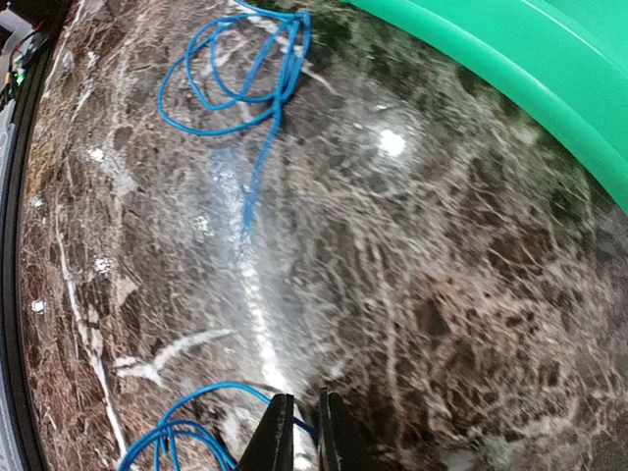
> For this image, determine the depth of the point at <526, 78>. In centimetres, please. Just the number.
6.6
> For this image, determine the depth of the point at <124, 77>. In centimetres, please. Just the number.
17.7
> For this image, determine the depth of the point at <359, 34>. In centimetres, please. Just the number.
12.3
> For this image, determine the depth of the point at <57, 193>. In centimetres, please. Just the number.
17.8
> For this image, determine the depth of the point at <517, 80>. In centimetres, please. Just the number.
6.8
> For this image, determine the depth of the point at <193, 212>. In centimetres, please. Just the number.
13.2
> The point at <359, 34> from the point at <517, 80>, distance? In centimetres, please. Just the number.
7.8
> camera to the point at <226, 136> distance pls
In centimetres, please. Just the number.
13.4
